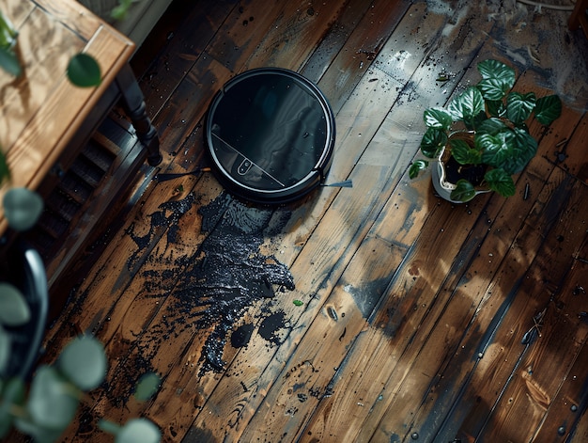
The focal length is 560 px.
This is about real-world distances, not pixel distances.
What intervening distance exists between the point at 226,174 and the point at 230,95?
274 millimetres

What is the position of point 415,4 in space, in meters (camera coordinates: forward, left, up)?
(2.03, -0.44, 0.78)

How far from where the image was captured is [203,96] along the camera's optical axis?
196 cm

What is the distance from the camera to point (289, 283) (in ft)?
6.20

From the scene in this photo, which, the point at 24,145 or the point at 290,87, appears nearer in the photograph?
the point at 24,145

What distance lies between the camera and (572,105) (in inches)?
78.1

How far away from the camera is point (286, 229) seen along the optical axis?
191 cm

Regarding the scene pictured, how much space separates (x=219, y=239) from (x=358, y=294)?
50 centimetres

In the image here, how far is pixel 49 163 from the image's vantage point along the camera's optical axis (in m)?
1.22

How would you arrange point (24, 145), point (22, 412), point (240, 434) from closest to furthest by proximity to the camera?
point (22, 412) → point (24, 145) → point (240, 434)

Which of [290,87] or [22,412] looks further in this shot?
[290,87]

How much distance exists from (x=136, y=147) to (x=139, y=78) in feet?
1.36

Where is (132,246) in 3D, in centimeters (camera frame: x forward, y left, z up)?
(188, 54, -8)

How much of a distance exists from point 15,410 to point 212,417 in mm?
1098

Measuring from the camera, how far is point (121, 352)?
183cm

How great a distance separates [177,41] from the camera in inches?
77.5

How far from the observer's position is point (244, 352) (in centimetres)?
185

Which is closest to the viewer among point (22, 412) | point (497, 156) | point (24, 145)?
point (22, 412)

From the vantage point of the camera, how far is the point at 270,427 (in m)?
1.83

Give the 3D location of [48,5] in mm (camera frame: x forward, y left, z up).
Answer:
(1263, 552, 485)

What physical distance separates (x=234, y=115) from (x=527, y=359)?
50.4 inches

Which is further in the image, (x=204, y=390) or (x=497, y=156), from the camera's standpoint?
(x=204, y=390)

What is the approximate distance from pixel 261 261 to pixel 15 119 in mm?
900
